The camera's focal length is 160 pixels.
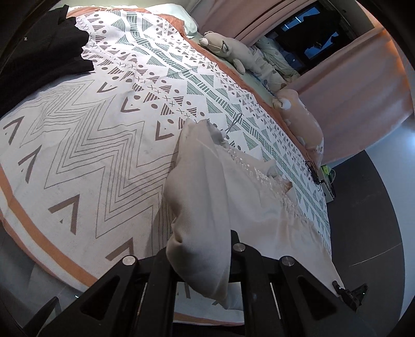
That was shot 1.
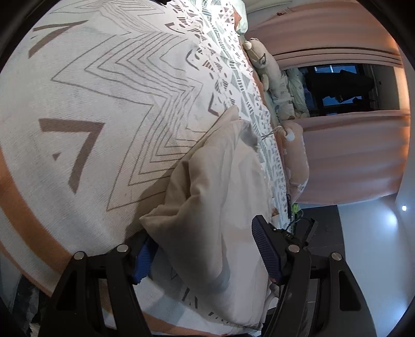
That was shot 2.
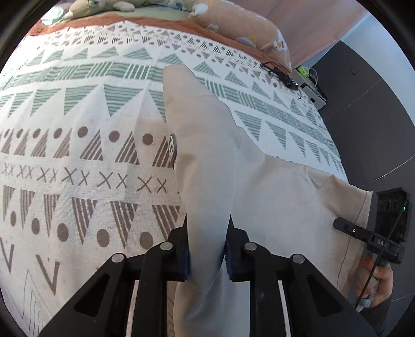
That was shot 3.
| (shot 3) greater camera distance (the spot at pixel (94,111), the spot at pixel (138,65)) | the spot at pixel (138,65) |
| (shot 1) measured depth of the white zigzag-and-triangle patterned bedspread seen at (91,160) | 0.16 metres |
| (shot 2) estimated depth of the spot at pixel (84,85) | 0.06 metres |
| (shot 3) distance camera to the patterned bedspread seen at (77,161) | 0.13 metres |
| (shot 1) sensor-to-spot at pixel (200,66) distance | 0.53 metres |
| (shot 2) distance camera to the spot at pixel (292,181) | 1.13 metres |
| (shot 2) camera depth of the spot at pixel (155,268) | 0.10 metres |
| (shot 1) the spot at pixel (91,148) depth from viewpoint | 0.17 metres |
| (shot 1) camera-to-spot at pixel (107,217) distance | 0.15 metres |
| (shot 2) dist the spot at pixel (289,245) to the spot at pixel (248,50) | 1.12 metres |
